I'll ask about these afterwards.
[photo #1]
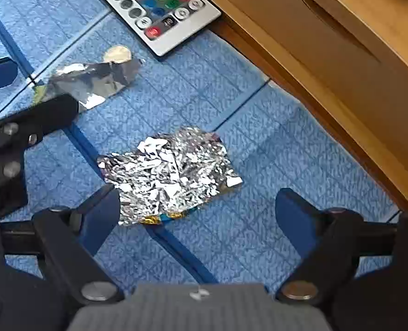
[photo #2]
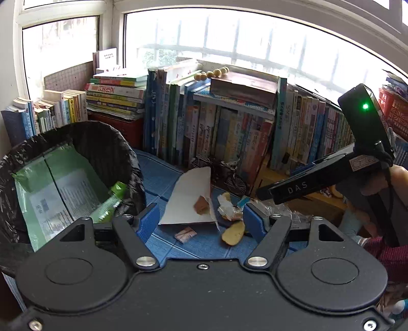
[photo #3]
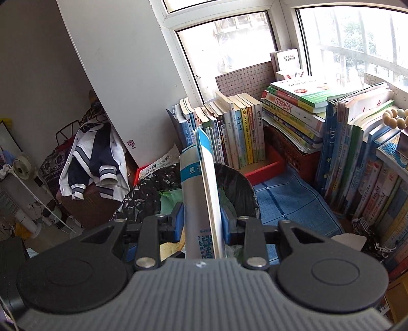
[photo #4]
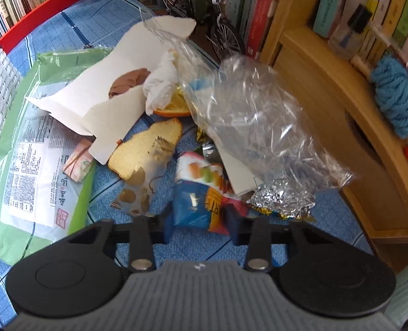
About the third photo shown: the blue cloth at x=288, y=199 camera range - 0.484 m
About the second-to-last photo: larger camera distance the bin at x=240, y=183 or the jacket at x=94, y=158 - the jacket
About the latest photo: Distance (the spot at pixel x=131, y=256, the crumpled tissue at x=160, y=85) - 0.150 m
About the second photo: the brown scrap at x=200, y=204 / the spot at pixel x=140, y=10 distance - 0.755 m
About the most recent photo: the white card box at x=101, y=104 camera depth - 0.155 m
